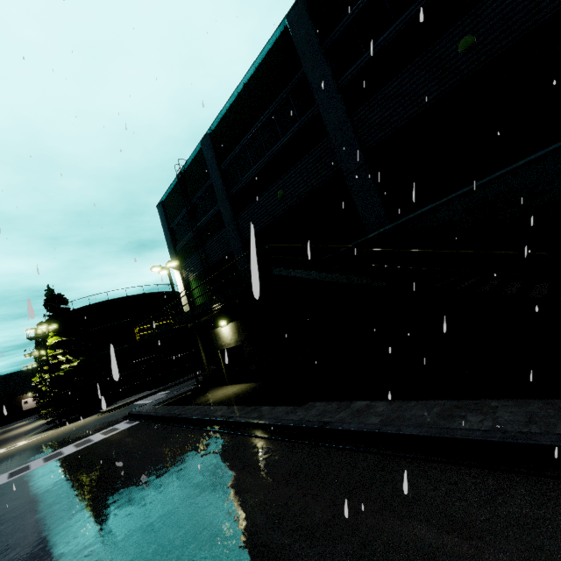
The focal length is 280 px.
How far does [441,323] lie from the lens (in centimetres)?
917

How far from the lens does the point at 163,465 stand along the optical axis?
9062mm

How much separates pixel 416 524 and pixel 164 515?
17.4 feet

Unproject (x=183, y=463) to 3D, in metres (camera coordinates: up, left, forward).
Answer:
(-5.70, 3.02, 8.75)

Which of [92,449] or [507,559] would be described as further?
[92,449]

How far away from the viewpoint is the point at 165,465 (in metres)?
9.09

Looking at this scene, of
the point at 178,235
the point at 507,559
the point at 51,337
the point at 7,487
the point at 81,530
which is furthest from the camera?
the point at 51,337

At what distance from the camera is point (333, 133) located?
10852 millimetres

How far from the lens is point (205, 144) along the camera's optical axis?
17.0 meters

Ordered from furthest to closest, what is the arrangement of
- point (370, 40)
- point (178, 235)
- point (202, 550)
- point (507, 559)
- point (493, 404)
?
point (178, 235), point (370, 40), point (493, 404), point (202, 550), point (507, 559)

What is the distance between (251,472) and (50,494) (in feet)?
27.3

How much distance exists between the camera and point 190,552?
4777 millimetres

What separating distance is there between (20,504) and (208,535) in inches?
375

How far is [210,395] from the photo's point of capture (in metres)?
17.2

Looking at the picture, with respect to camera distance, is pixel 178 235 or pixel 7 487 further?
pixel 178 235

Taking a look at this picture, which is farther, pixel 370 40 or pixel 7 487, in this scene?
pixel 7 487

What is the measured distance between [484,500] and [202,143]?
755 inches

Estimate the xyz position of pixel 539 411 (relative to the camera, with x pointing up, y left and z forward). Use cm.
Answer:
(-240, -474, 513)

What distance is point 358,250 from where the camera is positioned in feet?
35.9

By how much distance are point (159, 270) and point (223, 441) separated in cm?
1583

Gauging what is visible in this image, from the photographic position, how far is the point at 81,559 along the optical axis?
5.55 meters

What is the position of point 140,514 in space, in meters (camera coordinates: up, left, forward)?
(-5.46, 3.27, 6.55)

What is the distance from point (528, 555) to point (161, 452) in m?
10.8
